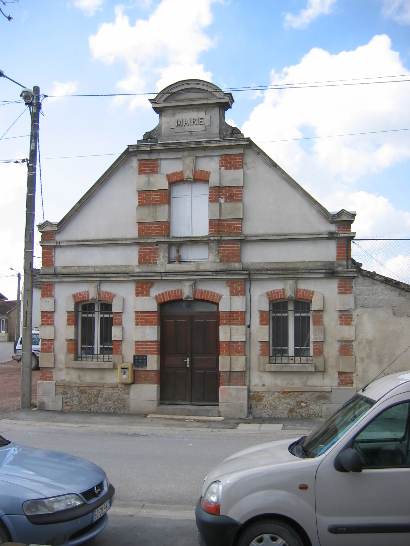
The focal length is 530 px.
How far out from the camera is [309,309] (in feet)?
41.4

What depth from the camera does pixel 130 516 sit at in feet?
20.8

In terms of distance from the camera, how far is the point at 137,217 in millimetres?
13477

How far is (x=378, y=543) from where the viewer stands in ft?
13.6

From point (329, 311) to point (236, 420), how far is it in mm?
3366

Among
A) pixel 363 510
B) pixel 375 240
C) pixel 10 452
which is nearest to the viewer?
pixel 363 510

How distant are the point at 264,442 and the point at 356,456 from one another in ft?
21.1

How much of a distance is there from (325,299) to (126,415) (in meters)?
5.62

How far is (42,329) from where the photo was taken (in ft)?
45.3

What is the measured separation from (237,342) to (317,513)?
8.46 m

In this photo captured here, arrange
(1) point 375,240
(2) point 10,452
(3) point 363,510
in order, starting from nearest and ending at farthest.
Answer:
(3) point 363,510 < (2) point 10,452 < (1) point 375,240

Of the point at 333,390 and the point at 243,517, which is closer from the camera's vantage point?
the point at 243,517

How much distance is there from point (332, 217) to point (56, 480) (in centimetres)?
932

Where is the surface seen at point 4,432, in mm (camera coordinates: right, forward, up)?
(-4262, 11180, -3403)

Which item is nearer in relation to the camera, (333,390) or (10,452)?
(10,452)

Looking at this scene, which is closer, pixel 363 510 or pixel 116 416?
pixel 363 510

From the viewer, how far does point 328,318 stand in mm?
12383

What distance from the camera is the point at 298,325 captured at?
12664mm

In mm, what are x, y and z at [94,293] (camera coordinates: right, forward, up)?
(-2835, 13516, -529)

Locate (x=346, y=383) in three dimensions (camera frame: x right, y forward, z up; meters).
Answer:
(3.29, 12.20, -2.58)

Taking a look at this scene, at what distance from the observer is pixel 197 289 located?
13.0 metres

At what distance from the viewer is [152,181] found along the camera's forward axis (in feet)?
44.2

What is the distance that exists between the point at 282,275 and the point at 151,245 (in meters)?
3.38
